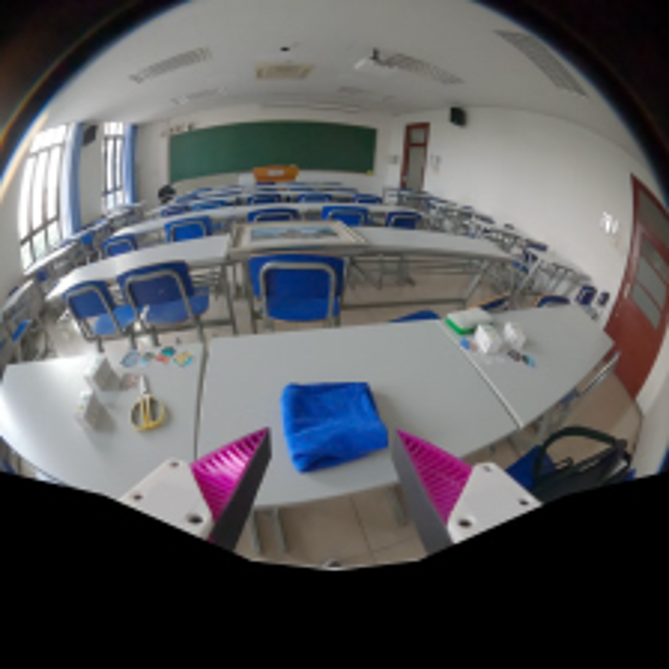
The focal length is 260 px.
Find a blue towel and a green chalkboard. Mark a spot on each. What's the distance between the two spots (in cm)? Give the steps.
Blue towel: at (324, 422), depth ~ 39.8 cm
Green chalkboard: at (240, 147), depth ~ 503.3 cm
Offset in the image plane ~ 539.9 cm
Depth offset = 503.3 - 39.8 = 463.5 cm
Straight-line distance = sqrt(offset in the image plane**2 + depth offset**2) = sqrt(539.9**2 + 463.5**2) = 711.6 cm
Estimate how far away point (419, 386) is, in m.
0.513
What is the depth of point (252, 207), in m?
2.030
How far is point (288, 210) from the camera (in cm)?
181.2
